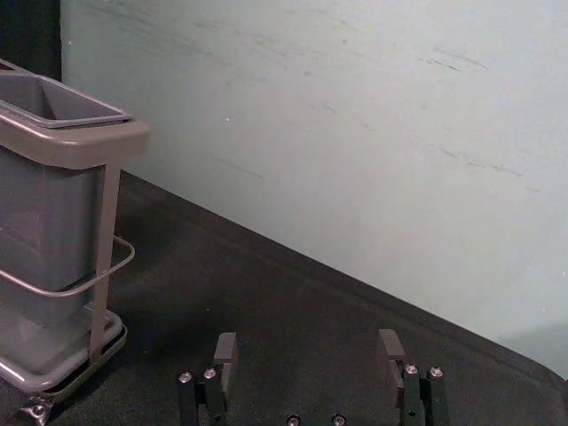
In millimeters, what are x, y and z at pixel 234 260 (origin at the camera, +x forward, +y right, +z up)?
(374, -52, -50)

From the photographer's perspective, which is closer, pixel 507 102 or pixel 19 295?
pixel 19 295

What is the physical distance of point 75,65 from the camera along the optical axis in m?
0.782

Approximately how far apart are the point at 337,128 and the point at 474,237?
12.79 inches

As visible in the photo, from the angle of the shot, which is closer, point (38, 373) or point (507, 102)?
point (38, 373)

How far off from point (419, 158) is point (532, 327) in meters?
0.402

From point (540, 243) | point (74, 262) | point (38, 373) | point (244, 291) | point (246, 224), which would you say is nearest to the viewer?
point (74, 262)

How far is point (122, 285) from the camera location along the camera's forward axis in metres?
0.297

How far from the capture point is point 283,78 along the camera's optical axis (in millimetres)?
654

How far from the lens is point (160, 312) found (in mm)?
285

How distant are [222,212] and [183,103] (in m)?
0.249

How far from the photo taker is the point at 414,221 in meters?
0.668

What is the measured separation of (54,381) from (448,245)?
644mm

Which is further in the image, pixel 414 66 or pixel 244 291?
pixel 414 66

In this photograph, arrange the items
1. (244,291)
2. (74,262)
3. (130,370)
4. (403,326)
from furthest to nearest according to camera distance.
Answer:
1. (403,326)
2. (244,291)
3. (130,370)
4. (74,262)

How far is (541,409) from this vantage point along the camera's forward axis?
32.9 centimetres

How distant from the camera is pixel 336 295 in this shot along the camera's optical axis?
1.232 feet

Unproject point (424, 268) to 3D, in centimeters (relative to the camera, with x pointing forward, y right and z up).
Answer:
(69.4, 28.1, -10.9)

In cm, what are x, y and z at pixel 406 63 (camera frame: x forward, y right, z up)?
(58.4, 20.8, 25.3)

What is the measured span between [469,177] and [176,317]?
1.805 feet

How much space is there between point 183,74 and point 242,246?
0.472 m

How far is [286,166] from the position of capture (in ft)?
2.335

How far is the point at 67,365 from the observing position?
20.8 centimetres
